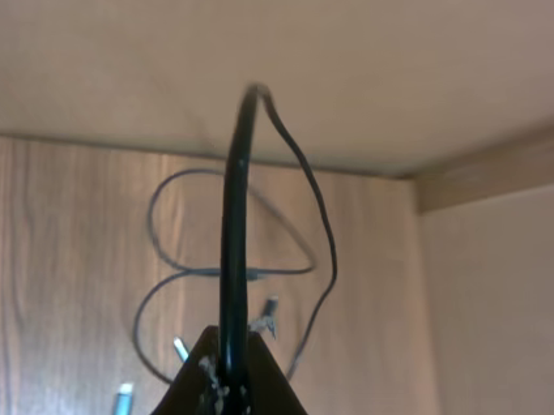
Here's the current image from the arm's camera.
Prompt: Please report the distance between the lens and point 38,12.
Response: 10.6 inches

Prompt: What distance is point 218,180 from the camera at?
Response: 21.1 inches

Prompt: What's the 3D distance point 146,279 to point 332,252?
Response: 10.2 inches

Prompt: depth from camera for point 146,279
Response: 18.3 inches

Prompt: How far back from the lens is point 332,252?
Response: 23.5 inches

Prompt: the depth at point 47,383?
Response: 15.6 inches

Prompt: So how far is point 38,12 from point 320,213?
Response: 16.7 inches

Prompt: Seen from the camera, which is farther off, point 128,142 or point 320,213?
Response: point 320,213

